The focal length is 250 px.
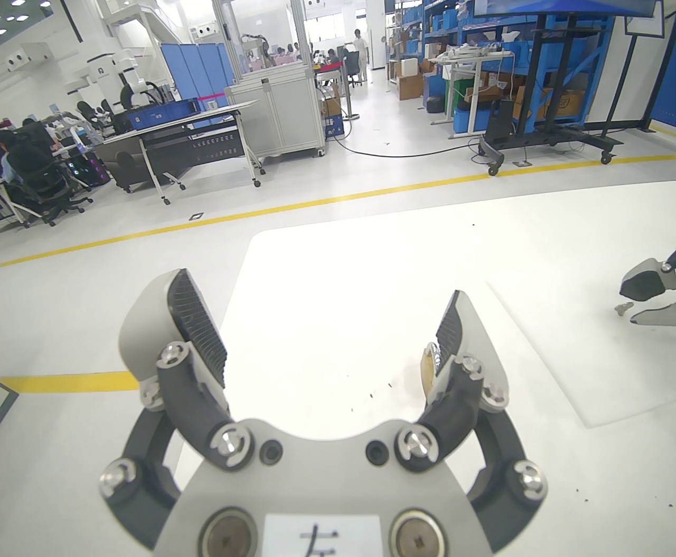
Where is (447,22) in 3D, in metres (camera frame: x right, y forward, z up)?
(1.579, 3.077, 3.426)

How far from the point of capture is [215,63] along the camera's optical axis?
16.875 feet

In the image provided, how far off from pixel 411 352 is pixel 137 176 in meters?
3.89

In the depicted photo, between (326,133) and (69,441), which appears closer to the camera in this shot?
(69,441)

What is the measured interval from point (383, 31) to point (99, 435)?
852.3cm

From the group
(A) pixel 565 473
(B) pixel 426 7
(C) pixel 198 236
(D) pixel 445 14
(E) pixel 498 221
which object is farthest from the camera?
(B) pixel 426 7

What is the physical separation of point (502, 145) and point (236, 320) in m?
2.45

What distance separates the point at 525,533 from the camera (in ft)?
0.58

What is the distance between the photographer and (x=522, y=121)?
186.9 centimetres

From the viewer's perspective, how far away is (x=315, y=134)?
2.72 m

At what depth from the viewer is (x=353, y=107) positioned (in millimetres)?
4211

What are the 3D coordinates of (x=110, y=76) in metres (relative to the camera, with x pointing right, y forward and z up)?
(-2.430, 2.552, 2.281)

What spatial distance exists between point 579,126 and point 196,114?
3459 millimetres

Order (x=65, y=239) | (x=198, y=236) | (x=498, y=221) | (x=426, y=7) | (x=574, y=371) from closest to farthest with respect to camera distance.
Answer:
(x=574, y=371)
(x=498, y=221)
(x=198, y=236)
(x=65, y=239)
(x=426, y=7)

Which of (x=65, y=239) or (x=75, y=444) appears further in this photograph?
(x=65, y=239)

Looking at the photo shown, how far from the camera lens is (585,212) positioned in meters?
0.41

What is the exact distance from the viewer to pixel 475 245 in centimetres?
40.3

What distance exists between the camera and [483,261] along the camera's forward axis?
1.238 feet

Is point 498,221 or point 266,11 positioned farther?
point 266,11

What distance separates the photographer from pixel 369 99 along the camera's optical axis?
4.44 m

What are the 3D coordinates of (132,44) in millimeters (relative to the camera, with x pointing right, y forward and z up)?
(-4665, 5407, 5632)

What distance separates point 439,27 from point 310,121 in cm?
277.1

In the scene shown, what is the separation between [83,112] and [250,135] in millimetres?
2077
